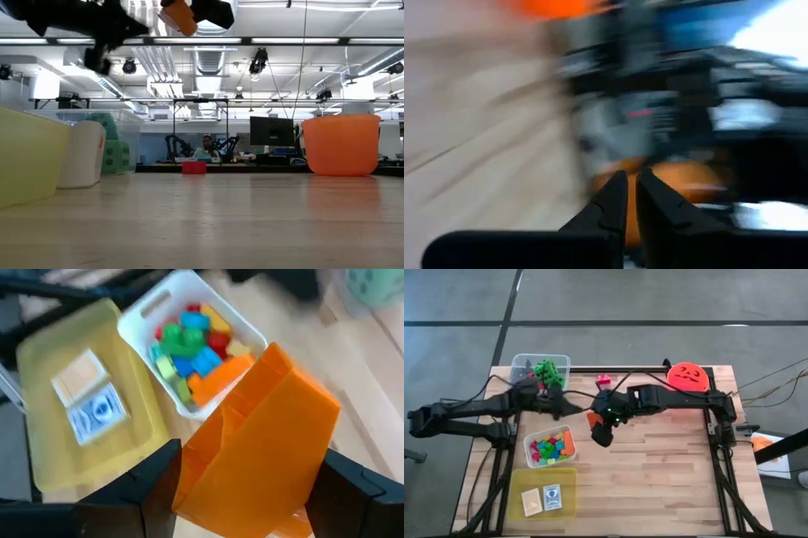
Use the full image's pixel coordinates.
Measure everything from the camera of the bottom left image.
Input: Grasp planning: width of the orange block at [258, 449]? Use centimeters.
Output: 6 centimeters
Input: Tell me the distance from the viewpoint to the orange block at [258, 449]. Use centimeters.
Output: 8 centimeters
